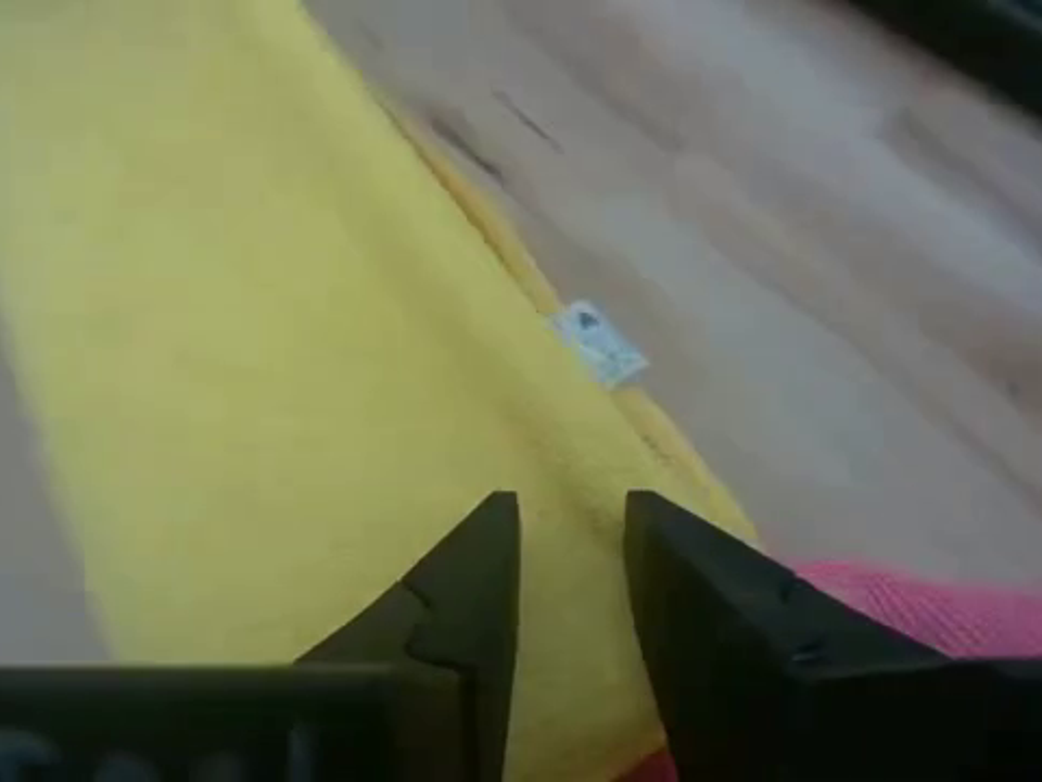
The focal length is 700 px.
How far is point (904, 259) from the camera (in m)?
0.176
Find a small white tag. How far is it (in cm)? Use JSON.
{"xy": [611, 355], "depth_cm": 15.8}
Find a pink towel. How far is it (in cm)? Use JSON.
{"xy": [971, 620], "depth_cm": 12.4}
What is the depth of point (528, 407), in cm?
13.8
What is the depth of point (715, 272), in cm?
17.1
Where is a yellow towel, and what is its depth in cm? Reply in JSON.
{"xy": [300, 376], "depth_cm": 14.4}
